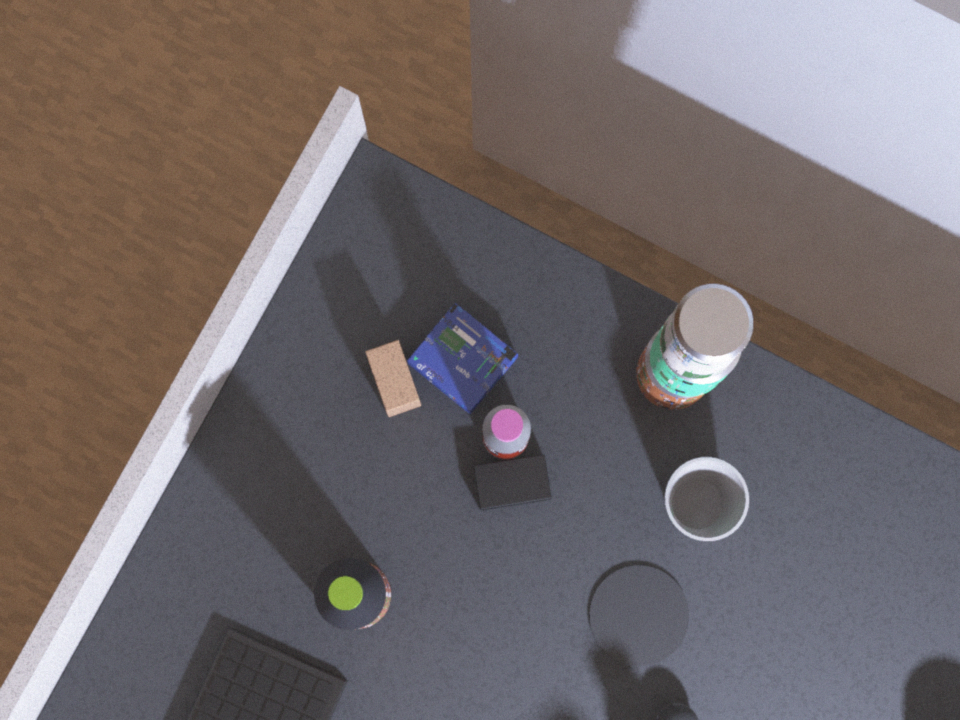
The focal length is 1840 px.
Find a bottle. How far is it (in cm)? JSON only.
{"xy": [506, 432], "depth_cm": 173.5}
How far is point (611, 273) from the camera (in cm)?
188.0
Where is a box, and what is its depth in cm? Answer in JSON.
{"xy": [512, 482], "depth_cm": 182.6}
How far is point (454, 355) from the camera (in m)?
1.842
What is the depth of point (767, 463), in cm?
185.4
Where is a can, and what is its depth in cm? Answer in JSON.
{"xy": [706, 331], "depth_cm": 152.6}
